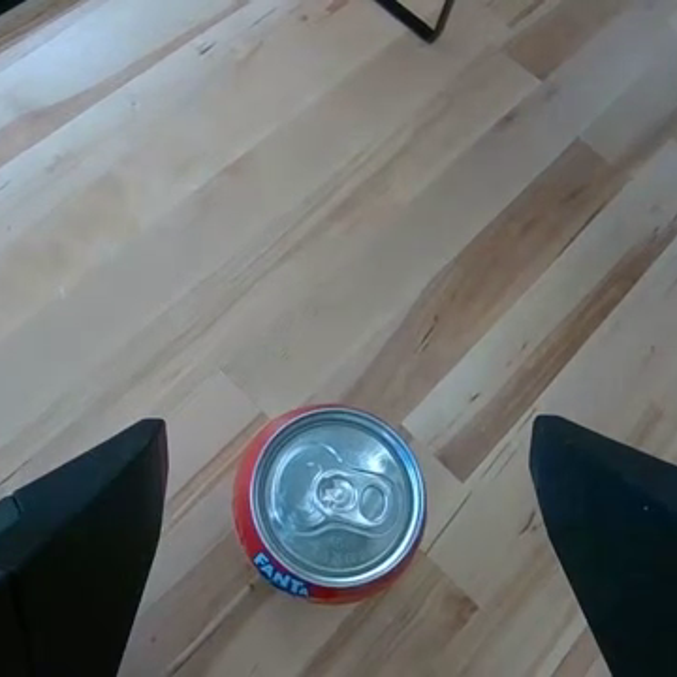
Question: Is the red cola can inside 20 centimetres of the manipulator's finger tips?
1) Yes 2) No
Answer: 1

